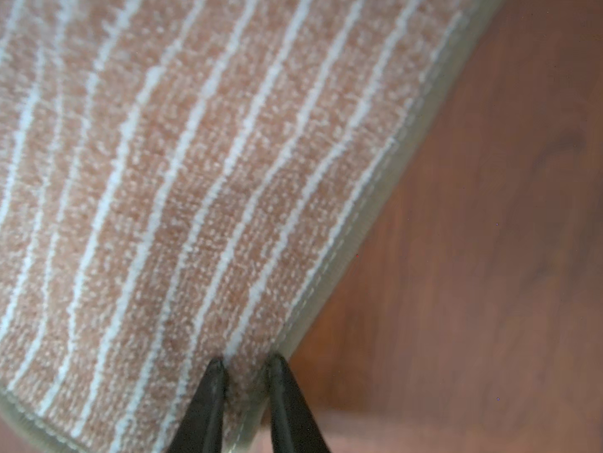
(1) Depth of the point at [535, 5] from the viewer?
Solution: The distance between the lens and the point at [535, 5] is 9.1cm.
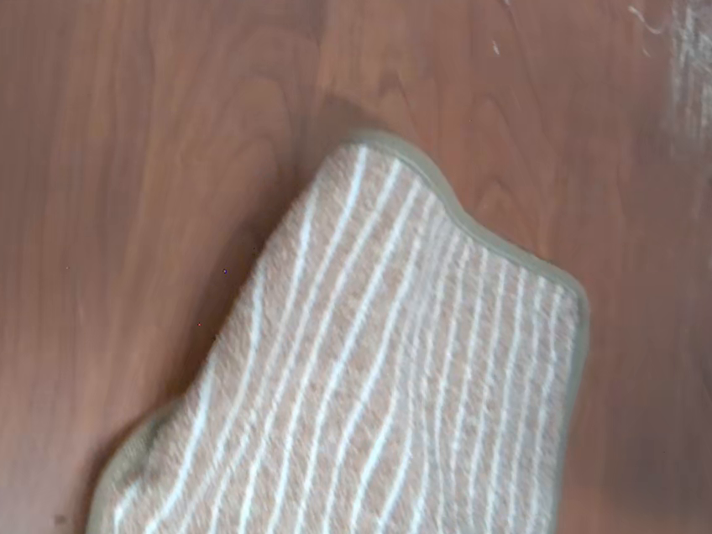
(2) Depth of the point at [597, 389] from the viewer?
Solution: The distance between the lens and the point at [597, 389] is 34.3cm.
